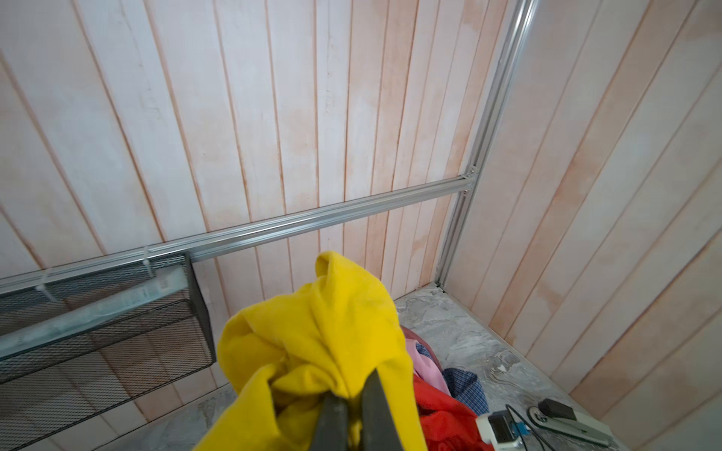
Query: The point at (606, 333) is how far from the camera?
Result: 585 millimetres or so.
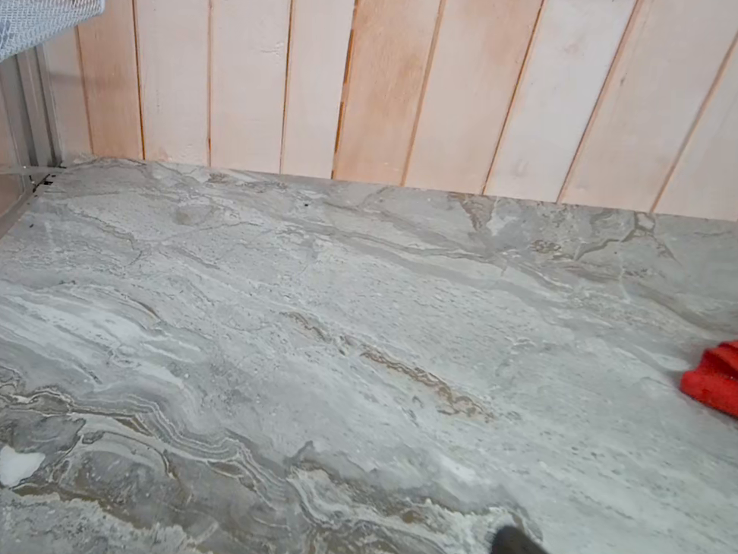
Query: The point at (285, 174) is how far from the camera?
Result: 465 millimetres or so.
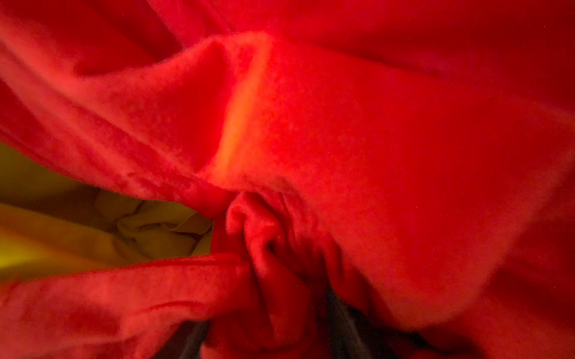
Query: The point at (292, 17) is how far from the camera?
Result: 55 millimetres or so.
